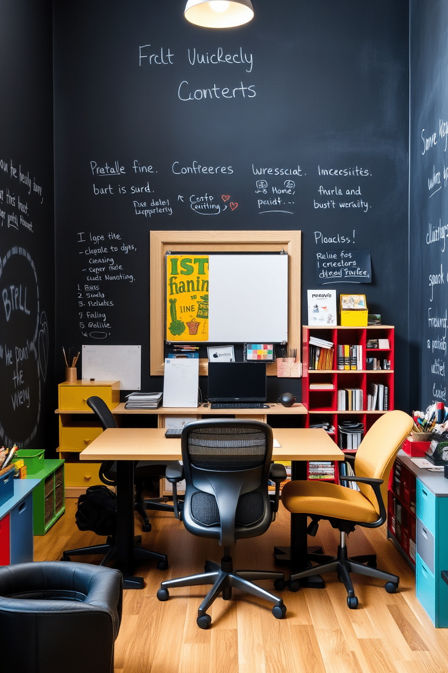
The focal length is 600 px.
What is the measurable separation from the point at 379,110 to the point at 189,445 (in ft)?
12.2

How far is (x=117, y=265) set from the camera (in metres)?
5.24

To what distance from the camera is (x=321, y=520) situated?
14.8 ft

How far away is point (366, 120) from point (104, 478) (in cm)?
372

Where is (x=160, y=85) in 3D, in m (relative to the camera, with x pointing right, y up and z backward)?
(-0.55, 2.18, -5.20)

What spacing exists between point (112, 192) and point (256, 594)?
3591mm

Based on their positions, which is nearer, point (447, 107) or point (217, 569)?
point (217, 569)

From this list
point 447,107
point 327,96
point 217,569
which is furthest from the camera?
point 327,96

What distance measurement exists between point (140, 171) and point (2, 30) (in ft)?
5.10

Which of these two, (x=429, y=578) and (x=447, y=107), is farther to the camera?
(x=447, y=107)

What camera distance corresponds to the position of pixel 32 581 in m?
2.36

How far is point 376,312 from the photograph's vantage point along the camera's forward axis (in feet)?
17.1

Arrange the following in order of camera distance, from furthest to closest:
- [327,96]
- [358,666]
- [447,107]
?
[327,96] > [447,107] > [358,666]

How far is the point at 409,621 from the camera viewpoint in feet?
9.38

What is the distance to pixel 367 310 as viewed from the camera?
5124 mm

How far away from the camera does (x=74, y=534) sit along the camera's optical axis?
3.99 m

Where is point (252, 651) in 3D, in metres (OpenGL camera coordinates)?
(0.13, -1.38, -2.60)

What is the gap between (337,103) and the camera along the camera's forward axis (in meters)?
5.21

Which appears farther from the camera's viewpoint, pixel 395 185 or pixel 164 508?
pixel 395 185

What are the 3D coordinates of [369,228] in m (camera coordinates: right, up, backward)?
(1.27, 0.94, -5.23)

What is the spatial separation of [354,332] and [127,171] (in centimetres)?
243

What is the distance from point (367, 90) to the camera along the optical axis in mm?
5201

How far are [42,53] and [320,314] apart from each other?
10.4 ft
